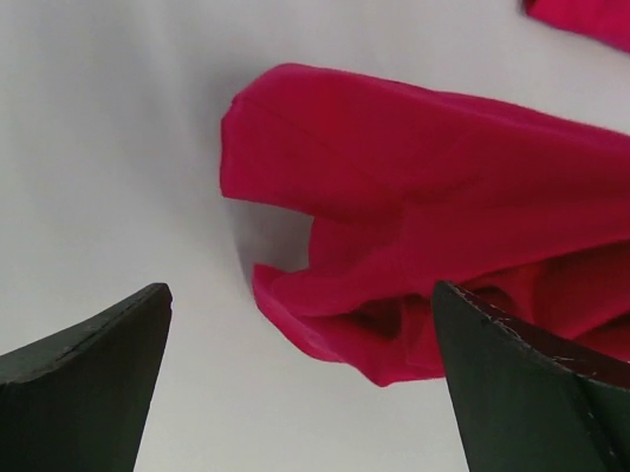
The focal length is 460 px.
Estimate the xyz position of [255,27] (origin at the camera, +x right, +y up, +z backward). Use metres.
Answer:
(-0.048, 0.168, -0.370)

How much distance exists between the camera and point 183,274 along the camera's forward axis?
0.366 metres

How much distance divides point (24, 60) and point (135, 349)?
295mm

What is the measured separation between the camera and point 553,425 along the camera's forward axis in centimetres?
7.8

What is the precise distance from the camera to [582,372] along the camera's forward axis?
76mm

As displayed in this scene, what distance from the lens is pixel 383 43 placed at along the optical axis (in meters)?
0.412

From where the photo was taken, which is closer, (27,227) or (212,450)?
(27,227)

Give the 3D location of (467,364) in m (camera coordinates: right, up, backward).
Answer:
(0.039, -0.033, -0.117)

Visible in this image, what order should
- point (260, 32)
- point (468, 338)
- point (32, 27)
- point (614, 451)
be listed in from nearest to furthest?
point (614, 451) → point (468, 338) → point (32, 27) → point (260, 32)

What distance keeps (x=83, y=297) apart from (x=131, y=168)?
104 millimetres

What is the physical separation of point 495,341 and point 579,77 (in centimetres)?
50.6

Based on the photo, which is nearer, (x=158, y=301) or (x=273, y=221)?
(x=158, y=301)

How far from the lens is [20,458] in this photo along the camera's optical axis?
7.0 cm

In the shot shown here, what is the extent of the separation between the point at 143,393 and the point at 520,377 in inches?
3.66

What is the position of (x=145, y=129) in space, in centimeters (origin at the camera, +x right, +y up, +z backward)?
(-12.8, 8.1, -34.7)

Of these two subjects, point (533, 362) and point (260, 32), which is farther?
point (260, 32)

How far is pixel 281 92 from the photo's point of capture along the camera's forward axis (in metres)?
0.245

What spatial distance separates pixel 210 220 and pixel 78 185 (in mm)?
100

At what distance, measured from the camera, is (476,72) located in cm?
45.1

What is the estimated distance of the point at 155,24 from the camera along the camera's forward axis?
343 millimetres

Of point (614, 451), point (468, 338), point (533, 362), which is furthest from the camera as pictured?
point (468, 338)

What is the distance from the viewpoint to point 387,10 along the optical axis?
0.410 meters

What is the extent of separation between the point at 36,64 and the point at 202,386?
27.4 centimetres
